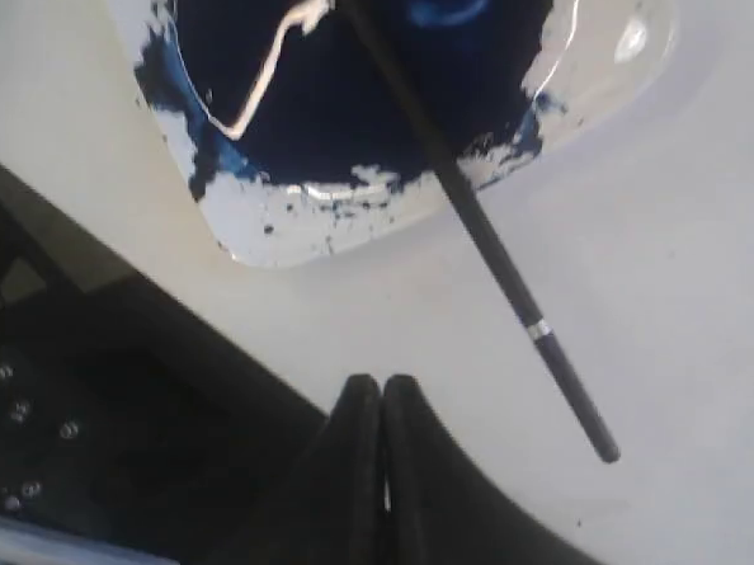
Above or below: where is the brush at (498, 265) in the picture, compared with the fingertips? Above
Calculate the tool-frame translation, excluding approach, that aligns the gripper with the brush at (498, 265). Right 5.9 centimetres, down 3.0 centimetres
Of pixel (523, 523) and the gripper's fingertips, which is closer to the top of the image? The gripper's fingertips
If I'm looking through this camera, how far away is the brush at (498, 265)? About 28.5 centimetres
